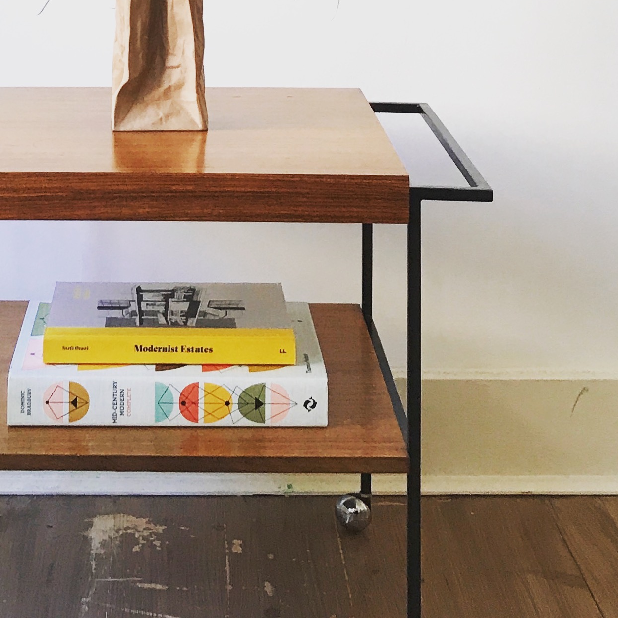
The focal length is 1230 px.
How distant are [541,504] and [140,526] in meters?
0.63

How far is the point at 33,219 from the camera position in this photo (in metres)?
1.25

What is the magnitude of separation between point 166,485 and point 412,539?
65cm

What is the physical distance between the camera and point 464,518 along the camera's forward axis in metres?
1.96

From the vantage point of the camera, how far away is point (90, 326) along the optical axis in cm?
145

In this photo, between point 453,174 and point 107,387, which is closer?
point 107,387

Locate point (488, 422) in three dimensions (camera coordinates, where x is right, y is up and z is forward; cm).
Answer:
(28, -18, 202)

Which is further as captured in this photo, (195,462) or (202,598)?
(202,598)

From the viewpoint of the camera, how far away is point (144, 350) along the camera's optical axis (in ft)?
4.67

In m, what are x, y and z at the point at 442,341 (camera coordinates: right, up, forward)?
(0.21, -0.05, 2.01)

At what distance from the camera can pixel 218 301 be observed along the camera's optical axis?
154cm

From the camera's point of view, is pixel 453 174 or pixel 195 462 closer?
pixel 195 462

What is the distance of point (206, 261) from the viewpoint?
1.94 metres

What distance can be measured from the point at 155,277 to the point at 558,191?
64 centimetres

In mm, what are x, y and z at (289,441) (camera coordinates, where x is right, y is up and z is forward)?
(-23, -144, 1380)

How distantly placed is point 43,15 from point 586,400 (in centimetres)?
104

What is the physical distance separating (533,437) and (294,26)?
750 millimetres

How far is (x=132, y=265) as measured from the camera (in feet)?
6.34

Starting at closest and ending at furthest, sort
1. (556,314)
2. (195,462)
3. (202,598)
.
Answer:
(195,462)
(202,598)
(556,314)

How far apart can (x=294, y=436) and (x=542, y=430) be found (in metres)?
0.74

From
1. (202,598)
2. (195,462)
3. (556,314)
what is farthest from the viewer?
(556,314)

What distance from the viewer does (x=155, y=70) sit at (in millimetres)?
1430

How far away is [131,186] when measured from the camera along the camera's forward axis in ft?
4.09
